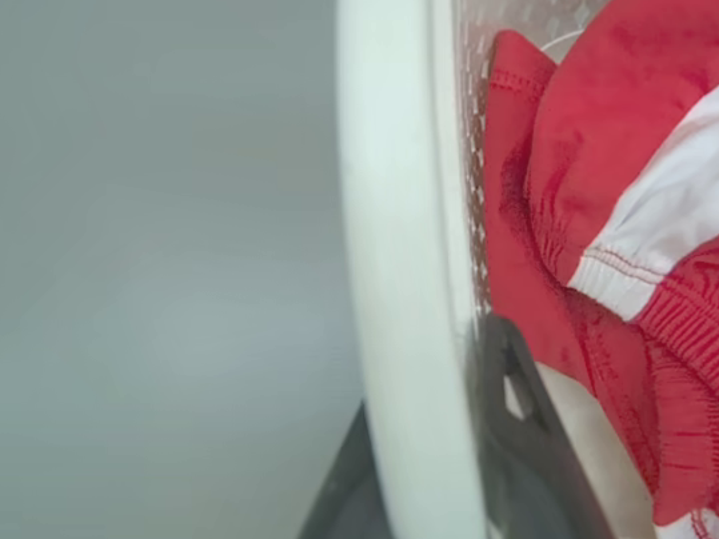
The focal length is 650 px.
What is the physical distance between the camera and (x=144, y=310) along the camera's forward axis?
33.4 centimetres

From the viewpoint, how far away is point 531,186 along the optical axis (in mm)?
161

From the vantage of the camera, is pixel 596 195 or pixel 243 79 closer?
pixel 596 195

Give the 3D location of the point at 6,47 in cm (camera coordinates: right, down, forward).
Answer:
(-17.3, -10.9, 35.0)

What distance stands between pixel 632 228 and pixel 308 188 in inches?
8.46

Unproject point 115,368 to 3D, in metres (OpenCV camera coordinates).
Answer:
(-0.116, 0.049, 0.328)

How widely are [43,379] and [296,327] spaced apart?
0.397 feet

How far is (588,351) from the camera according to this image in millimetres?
171

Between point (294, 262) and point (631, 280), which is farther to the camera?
point (294, 262)

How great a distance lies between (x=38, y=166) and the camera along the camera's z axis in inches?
13.50

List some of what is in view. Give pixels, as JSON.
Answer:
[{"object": "white handle", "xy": [395, 139]}]

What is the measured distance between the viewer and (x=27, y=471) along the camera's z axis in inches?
12.46

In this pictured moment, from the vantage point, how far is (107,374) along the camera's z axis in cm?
32.7

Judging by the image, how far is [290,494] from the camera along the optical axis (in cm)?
31.0

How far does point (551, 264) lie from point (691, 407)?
0.051m

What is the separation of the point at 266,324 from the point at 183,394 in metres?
0.051

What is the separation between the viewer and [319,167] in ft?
1.140
